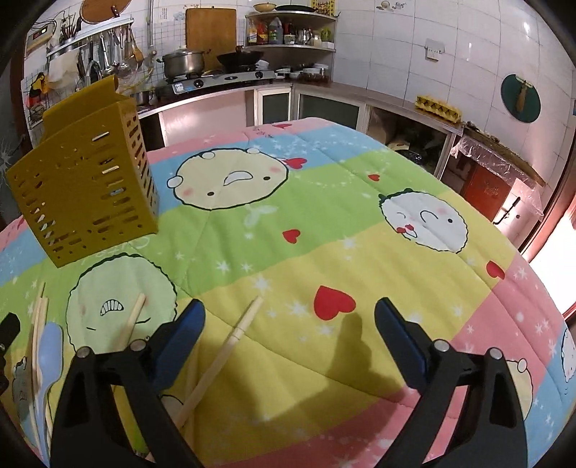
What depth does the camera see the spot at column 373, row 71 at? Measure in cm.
~130.3 centimeters

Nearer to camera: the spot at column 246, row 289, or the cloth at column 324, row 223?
the spot at column 246, row 289

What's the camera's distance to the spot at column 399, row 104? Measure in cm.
~100.0 centimeters

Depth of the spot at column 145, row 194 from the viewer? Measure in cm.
~17.3 centimeters

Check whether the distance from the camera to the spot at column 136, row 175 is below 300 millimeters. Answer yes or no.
yes

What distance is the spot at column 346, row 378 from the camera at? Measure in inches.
~4.2 inches

